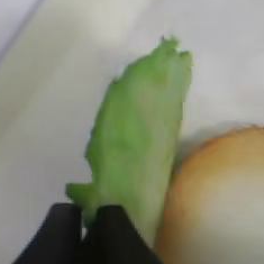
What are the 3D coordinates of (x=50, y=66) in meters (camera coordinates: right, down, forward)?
(-0.034, -0.028, 0.230)

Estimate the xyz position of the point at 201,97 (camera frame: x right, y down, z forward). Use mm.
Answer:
(26, -13, 209)

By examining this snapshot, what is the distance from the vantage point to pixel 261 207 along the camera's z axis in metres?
0.181

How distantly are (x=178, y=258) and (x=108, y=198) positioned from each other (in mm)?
74

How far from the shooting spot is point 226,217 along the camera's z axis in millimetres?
184

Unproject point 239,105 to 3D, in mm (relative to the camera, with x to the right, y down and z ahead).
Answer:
(39, -10, 204)

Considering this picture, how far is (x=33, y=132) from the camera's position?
0.232 m

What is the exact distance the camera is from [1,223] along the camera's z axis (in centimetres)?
23.2

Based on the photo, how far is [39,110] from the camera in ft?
0.763

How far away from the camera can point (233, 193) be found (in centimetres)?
18.4

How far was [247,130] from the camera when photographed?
187 mm

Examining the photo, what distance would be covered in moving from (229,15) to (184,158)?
0.187 ft

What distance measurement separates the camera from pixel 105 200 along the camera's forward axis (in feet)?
0.400

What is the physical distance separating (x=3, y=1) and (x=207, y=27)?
0.100 metres

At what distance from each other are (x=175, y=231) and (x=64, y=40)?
9.2cm

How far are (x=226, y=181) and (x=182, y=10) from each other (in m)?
0.072

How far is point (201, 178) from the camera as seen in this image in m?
0.188
